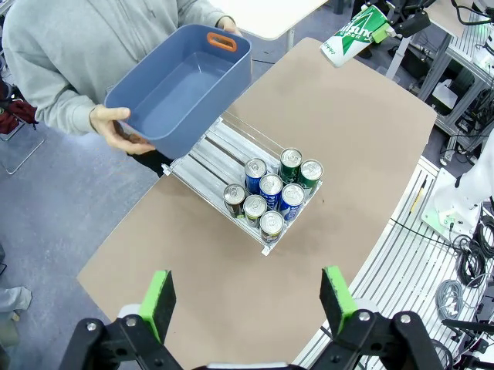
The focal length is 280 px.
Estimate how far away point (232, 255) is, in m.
0.692
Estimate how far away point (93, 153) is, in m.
1.865
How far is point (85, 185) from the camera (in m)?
1.763
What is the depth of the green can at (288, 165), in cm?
64.8
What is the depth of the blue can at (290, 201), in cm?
61.3
